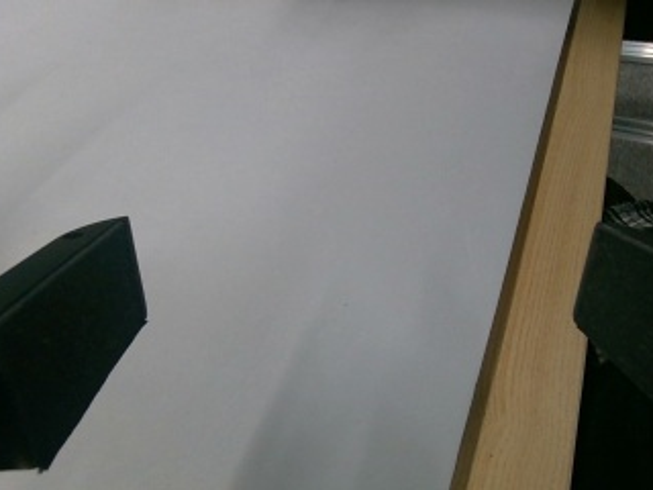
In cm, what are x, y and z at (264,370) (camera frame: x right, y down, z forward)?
(-2.1, 4.2, 14.9)

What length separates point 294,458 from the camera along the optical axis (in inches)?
5.14

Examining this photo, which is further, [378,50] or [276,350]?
[378,50]

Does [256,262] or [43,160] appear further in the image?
[43,160]

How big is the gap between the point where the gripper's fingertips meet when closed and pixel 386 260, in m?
0.061

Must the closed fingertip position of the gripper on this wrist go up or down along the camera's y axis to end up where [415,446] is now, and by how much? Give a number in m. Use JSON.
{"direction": "down", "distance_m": 0.052}

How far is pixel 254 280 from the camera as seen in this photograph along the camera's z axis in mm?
172

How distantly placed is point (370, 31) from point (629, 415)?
249 mm

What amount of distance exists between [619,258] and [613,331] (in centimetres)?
1.4

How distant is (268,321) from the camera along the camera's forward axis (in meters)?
0.160

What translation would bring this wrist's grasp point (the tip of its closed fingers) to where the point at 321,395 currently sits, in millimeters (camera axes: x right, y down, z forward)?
(-12, 41, 28)

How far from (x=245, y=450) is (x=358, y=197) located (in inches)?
4.35

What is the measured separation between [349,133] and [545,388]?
14.2 centimetres

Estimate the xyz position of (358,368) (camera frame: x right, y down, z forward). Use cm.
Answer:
(1.0, 4.1, 14.6)

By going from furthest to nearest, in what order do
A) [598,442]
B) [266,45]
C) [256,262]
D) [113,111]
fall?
1. [266,45]
2. [113,111]
3. [256,262]
4. [598,442]

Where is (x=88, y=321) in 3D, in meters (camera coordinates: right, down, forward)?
(-0.040, 0.013, 0.075)

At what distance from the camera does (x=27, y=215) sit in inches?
8.02

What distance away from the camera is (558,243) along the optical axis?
18.4 cm

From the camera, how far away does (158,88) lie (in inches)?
10.27

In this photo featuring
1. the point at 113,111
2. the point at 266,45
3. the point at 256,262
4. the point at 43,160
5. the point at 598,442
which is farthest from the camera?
the point at 266,45

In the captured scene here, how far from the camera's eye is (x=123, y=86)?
26.5 centimetres

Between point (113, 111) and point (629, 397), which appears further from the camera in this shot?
point (113, 111)

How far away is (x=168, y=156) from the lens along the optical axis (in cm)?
22.2

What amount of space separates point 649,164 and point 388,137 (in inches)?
42.09

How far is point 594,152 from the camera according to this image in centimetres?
21.7

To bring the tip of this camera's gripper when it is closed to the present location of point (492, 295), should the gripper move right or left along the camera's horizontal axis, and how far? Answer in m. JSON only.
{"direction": "right", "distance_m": 0.050}

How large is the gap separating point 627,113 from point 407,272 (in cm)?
125.7
